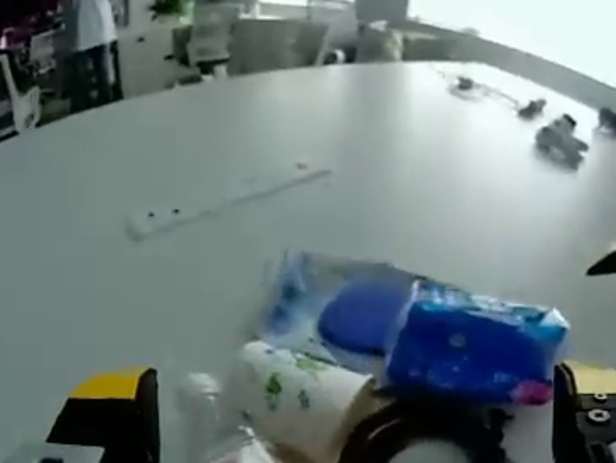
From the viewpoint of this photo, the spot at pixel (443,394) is 0.225 m away.
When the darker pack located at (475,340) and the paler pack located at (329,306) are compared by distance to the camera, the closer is the darker pack.
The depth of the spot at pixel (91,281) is 0.325 m.
